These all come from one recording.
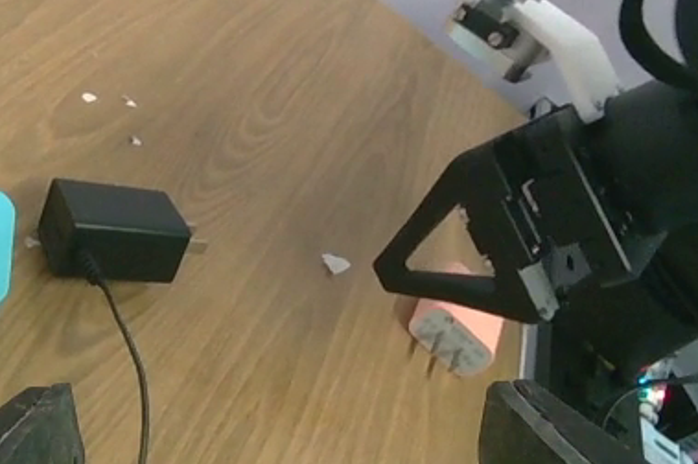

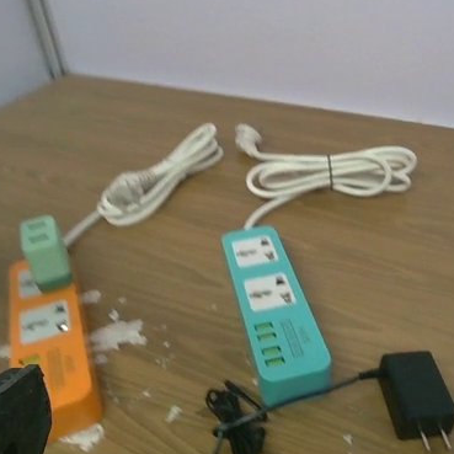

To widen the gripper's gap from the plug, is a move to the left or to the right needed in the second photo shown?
left
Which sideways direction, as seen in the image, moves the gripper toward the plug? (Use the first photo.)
left
